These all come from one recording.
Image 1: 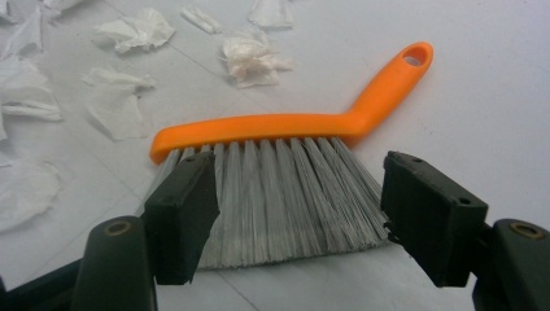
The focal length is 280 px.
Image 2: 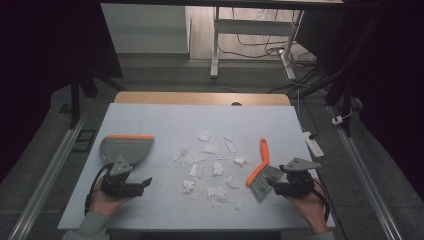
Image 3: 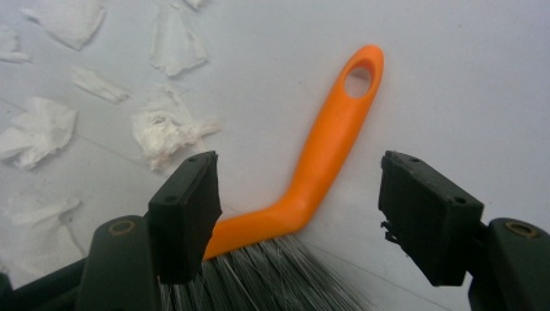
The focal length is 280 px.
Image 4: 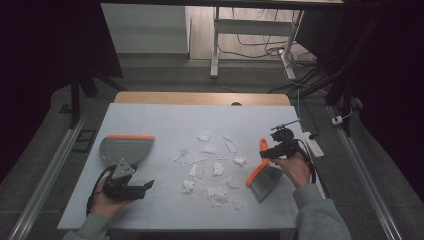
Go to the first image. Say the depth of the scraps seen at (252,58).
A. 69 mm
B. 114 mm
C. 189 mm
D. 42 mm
C
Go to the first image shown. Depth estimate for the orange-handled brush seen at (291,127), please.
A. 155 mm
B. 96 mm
A
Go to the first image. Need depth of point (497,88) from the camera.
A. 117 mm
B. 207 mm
B
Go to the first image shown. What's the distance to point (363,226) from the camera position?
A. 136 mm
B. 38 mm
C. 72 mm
A
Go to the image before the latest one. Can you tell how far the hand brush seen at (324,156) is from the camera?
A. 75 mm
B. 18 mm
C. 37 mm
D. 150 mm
D
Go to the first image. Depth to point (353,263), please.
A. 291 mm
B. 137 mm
B
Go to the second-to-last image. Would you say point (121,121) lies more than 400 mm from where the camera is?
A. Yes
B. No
B
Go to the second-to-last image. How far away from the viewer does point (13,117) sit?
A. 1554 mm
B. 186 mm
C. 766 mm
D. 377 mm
B
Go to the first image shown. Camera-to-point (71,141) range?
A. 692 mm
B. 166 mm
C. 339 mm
B
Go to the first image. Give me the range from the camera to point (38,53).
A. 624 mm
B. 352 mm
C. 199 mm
C
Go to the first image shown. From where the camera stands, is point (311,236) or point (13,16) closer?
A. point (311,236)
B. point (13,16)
A
